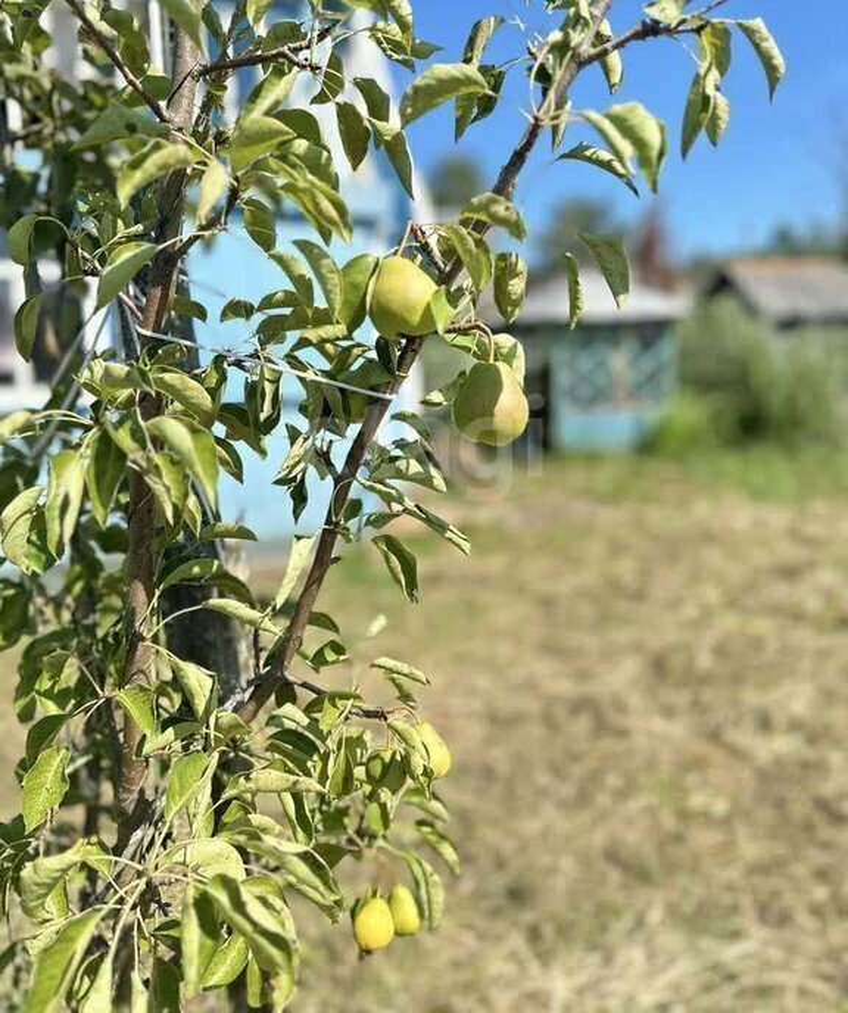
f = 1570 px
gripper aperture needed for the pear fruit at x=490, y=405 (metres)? 0.06 m.
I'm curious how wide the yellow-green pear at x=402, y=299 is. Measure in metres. 0.06 m.
